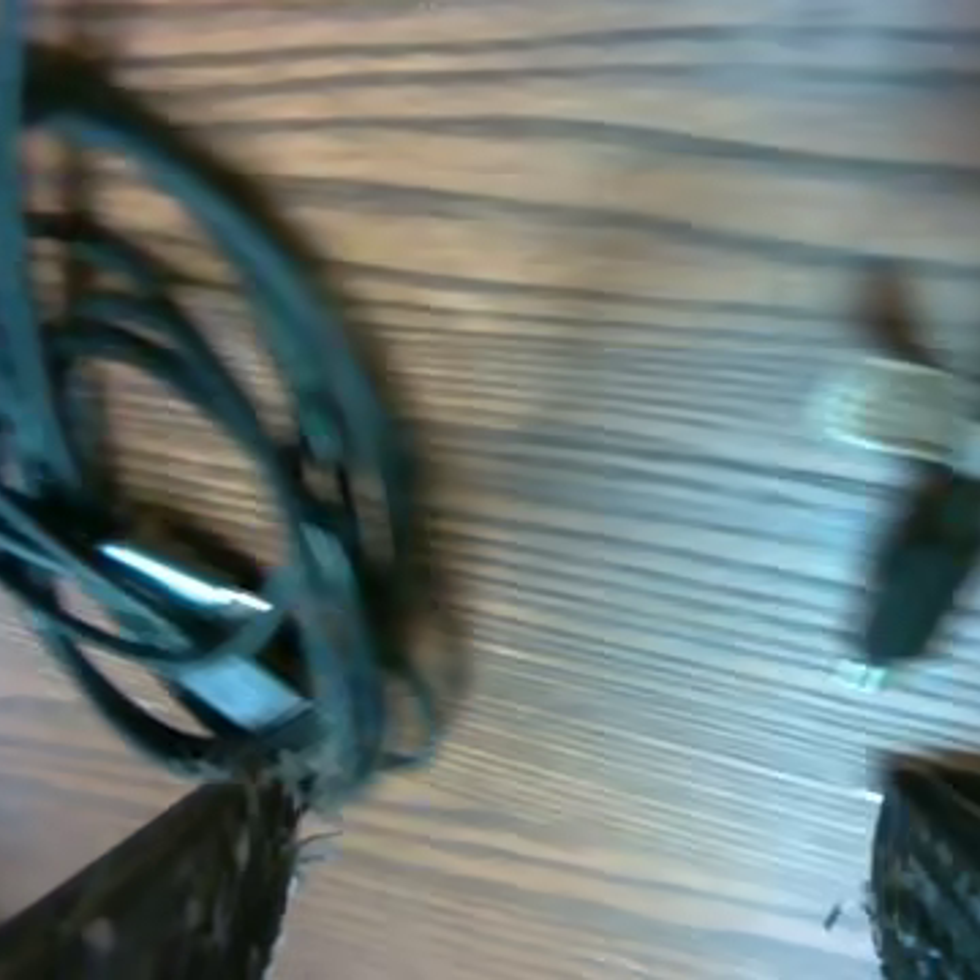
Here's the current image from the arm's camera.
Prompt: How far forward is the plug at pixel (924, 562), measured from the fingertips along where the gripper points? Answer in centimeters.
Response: 2.6 cm

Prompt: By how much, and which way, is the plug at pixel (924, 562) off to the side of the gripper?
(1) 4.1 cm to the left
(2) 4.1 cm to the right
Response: 2

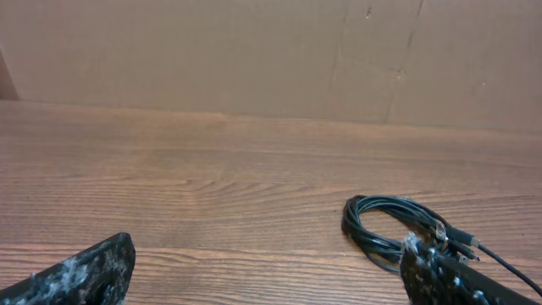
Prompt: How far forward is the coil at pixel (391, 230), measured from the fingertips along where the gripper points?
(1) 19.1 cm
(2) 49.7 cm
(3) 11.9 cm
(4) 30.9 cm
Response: 1

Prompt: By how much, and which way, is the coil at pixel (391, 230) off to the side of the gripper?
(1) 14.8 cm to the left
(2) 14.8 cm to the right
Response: 2

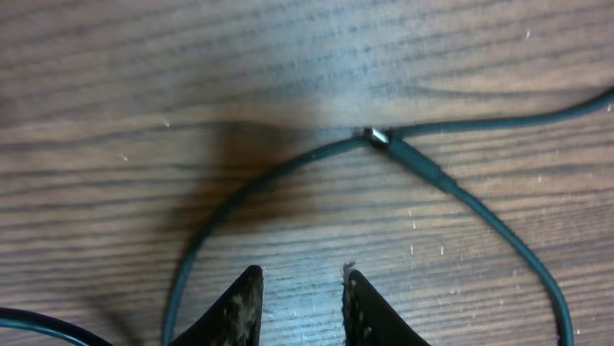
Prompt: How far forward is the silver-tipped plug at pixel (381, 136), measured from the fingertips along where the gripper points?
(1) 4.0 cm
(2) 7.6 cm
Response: 1

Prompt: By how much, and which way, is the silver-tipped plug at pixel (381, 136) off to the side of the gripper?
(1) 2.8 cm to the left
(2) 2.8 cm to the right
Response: 2

